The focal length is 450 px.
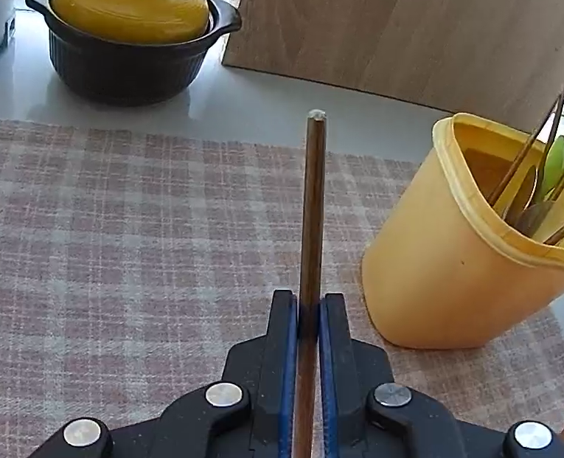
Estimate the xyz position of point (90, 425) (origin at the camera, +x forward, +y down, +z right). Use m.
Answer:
(0.070, 0.035, -0.034)

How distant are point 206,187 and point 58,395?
194 millimetres

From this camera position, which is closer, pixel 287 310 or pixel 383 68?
pixel 287 310

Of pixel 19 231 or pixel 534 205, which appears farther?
pixel 534 205

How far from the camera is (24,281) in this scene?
25.0 centimetres

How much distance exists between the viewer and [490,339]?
1.071ft

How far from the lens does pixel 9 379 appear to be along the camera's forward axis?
211mm

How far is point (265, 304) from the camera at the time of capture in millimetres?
305

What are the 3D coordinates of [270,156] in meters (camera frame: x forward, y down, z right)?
(0.399, -0.064, -0.010)

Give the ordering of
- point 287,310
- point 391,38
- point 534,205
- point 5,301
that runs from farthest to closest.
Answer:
point 391,38 > point 534,205 > point 5,301 > point 287,310

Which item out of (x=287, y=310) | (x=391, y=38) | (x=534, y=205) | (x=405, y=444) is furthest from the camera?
(x=391, y=38)

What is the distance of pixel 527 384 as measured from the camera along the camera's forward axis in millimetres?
332

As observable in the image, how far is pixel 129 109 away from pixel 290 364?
1.131ft

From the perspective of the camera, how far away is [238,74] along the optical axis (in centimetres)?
47.2

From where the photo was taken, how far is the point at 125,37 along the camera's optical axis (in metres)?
0.32

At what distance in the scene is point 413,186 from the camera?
0.29 m

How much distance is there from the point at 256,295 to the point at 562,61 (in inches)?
23.84

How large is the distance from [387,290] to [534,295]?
0.10 metres

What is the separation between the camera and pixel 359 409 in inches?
3.11

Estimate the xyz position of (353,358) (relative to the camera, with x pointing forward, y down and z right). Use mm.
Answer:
(92, 27, 15)

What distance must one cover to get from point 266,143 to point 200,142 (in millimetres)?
65

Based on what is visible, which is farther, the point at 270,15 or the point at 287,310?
the point at 270,15

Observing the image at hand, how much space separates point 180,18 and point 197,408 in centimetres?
34.2
